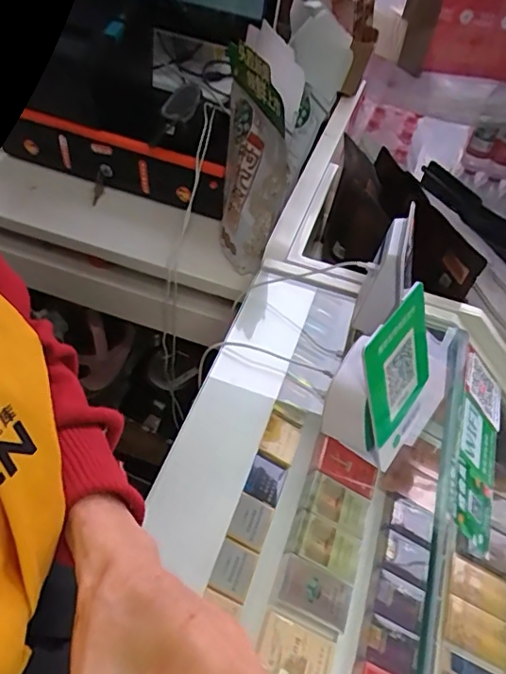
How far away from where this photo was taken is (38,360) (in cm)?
27.1

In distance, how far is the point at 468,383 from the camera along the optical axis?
2.123ft

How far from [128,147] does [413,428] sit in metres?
0.590

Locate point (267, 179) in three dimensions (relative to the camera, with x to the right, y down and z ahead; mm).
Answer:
(18, -195, 665)

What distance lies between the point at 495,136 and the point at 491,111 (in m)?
0.054

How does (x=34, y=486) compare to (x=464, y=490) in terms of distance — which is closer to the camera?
(x=34, y=486)

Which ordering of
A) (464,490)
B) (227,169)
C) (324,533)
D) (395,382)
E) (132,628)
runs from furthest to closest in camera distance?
1. (227,169)
2. (324,533)
3. (464,490)
4. (395,382)
5. (132,628)

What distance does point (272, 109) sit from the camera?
1.998ft

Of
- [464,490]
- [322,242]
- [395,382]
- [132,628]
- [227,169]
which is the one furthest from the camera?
[322,242]

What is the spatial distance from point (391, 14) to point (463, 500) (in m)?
1.102

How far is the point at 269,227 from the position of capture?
711mm

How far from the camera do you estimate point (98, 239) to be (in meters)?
0.801

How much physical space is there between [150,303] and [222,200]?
194 millimetres

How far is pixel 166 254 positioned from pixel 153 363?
52.6cm

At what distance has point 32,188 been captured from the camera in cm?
82.6

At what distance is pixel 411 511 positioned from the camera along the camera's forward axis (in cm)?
71.4

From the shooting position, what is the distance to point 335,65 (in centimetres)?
70.6

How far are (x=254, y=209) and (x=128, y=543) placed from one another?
50.3 centimetres

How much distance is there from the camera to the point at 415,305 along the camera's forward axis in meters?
0.502

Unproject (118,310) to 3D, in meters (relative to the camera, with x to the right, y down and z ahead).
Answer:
(-0.220, -0.044, 0.881)

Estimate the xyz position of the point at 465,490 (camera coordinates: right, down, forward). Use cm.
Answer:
(22.6, 16.3, 57.1)

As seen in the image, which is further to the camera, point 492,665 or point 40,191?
point 40,191

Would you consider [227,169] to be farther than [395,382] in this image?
Yes
